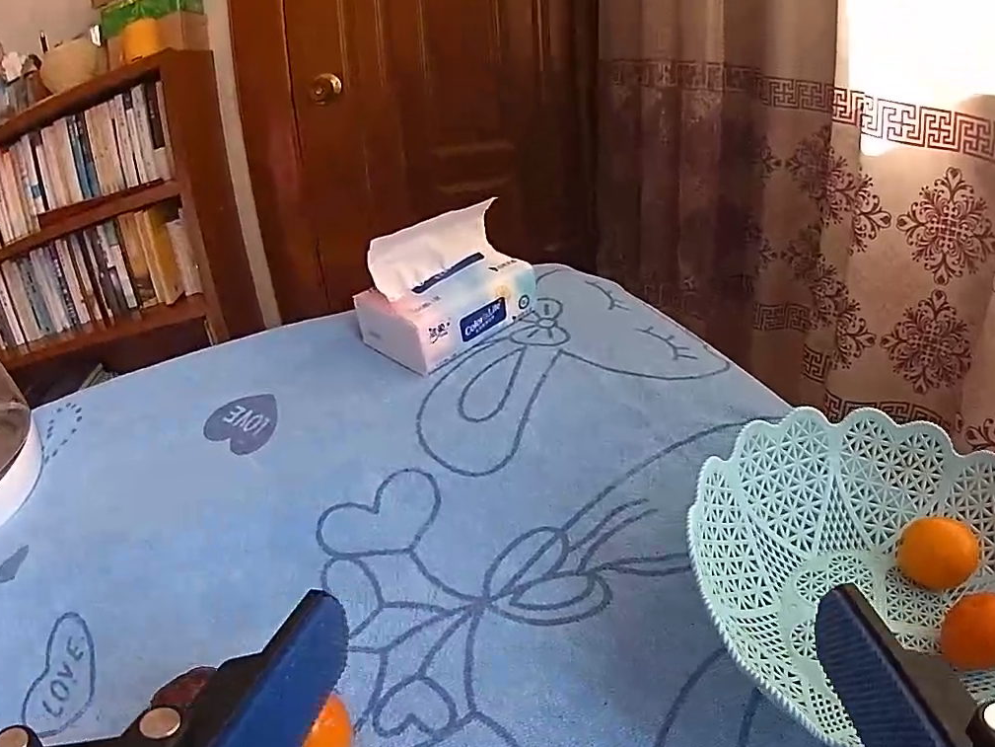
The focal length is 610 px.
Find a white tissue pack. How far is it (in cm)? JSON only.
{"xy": [441, 294], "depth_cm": 45.1}
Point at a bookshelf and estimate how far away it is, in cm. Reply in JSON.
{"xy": [145, 335], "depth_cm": 108.2}
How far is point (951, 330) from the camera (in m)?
0.678
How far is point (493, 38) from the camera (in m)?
1.126
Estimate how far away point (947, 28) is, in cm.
49.4
